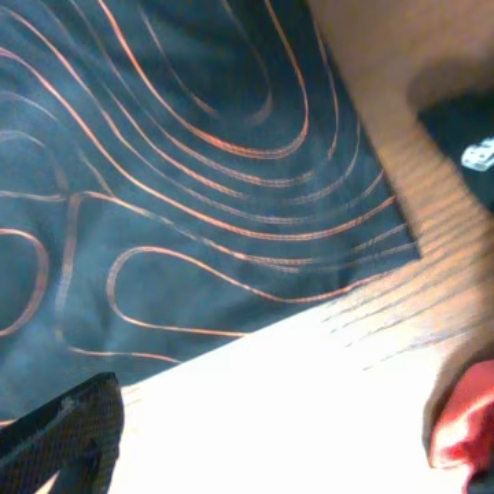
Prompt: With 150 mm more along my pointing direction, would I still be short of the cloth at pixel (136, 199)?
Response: Nope.

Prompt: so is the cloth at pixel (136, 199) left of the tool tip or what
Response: Yep.

